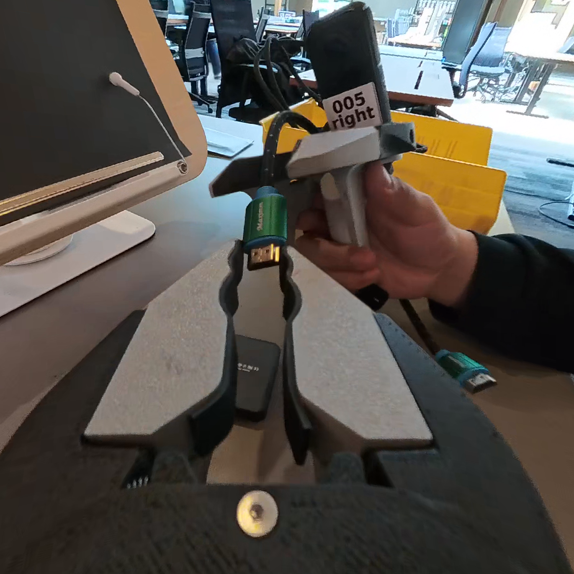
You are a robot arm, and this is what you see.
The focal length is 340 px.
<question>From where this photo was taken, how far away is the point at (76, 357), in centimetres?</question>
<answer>Its depth is about 24.1 centimetres.</answer>
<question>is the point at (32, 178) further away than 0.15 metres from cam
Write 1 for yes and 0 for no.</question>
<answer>1</answer>
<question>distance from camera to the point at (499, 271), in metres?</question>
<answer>It's 0.270 metres away.</answer>
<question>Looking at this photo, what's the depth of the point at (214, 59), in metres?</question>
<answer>Somewhere near 4.293 metres.</answer>
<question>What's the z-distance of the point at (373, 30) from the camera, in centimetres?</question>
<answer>22.7 centimetres or so.</answer>
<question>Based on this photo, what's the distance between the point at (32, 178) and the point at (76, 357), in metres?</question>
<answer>The distance is about 0.131 metres.</answer>
